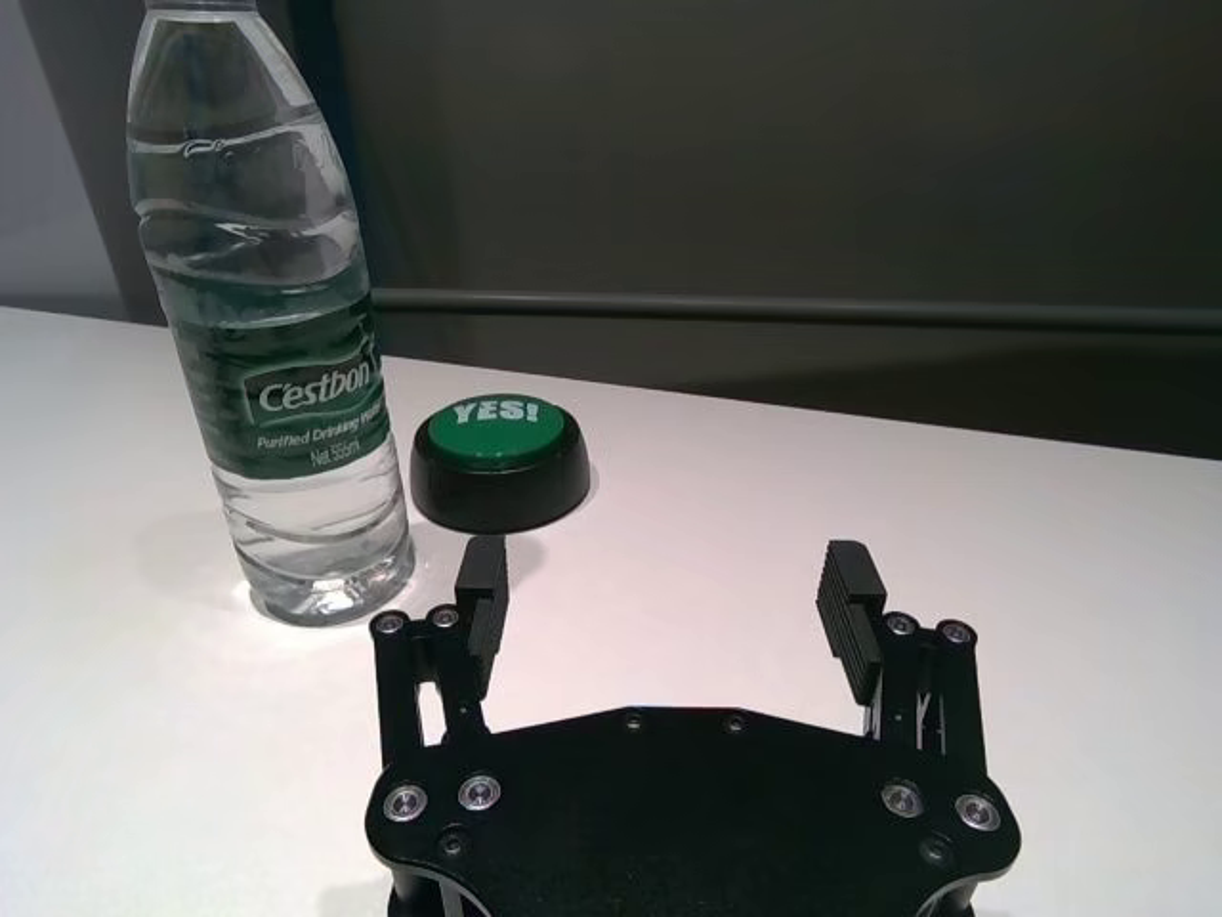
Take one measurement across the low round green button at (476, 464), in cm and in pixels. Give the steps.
Actual span ≈ 7.8 cm
Endpoints: (411, 464), (589, 464)
Apparent span = 589 - 411 = 178 px
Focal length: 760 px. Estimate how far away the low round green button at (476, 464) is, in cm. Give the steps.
Depth = focal length · actual span / apparent span = 760 · 7.8 / 178 = 33.3 cm
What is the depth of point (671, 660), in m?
0.262
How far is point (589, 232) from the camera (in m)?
0.855
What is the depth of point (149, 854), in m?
0.204
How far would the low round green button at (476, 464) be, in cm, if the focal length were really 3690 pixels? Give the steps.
Depth = focal length · actual span / apparent span = 3690 · 7.8 / 178 = 161.7 cm
